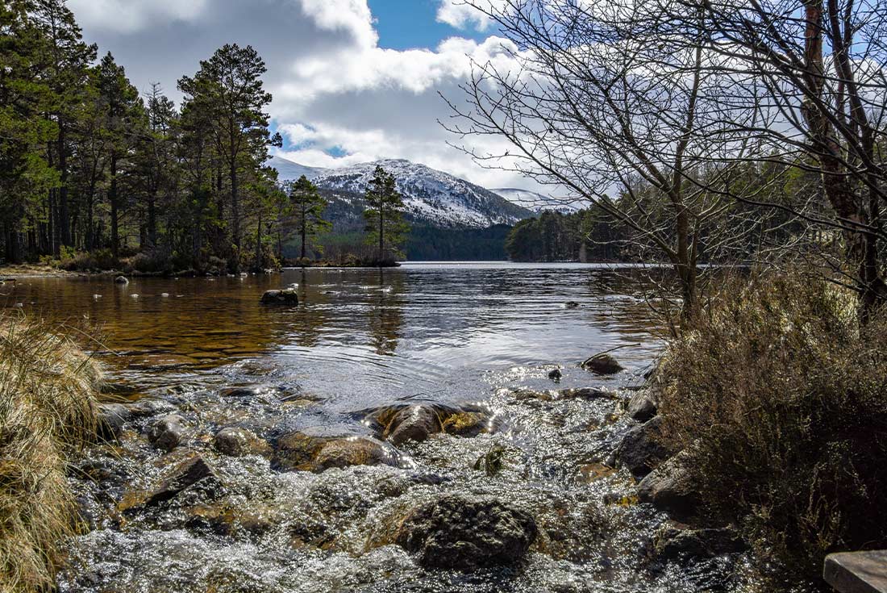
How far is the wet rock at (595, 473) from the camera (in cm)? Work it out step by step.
Edge pixels: (575, 478), (614, 469)
Real span ≈ 37.9 cm
Span in the image = √((614 - 575)² + (478 - 469)²) = 40 px
Focal length ≈ 520 px
Distance from the camera = focal length × real span / span in the image = 520 × 37.9 / 40 = 492.7 cm
